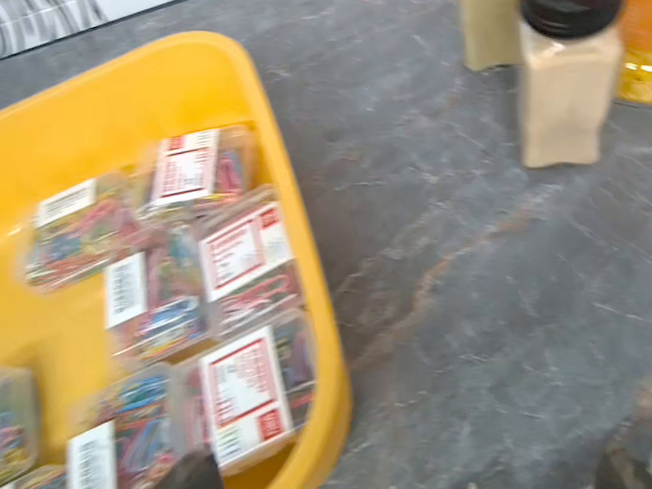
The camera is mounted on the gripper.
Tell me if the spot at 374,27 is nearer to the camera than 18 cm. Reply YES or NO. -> NO
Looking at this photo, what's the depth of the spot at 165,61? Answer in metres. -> Close to 0.299 m.
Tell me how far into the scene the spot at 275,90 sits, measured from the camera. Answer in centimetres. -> Roughly 36.0 cm.
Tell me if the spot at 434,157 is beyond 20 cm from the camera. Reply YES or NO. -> YES
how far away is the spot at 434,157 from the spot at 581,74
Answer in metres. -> I get 0.106 m.
